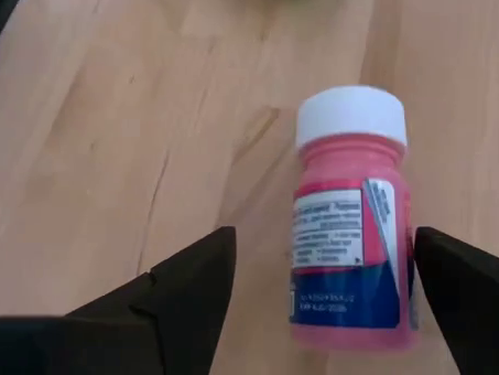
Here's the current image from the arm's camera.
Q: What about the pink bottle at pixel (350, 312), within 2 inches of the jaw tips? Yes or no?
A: yes
